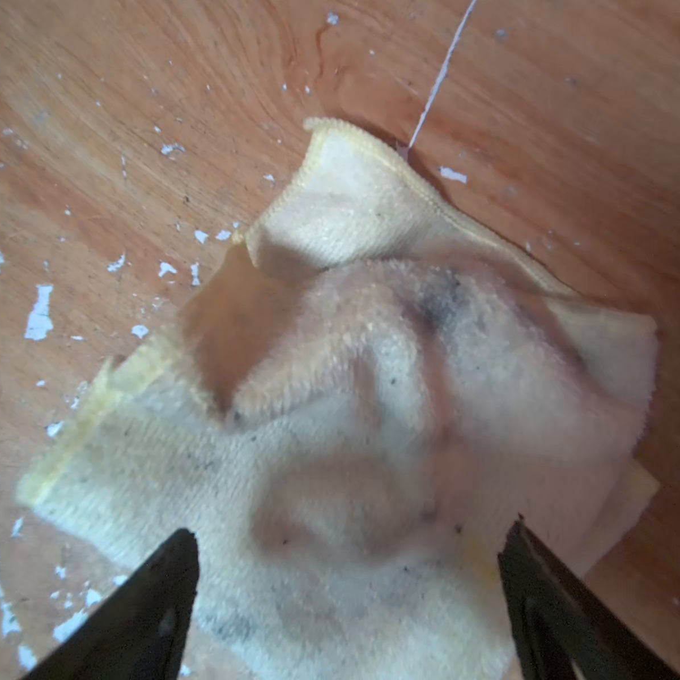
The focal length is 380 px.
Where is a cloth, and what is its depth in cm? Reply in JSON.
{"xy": [384, 392], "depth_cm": 11.0}
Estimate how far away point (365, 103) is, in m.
0.142
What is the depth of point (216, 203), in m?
0.141
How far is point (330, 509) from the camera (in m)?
0.119
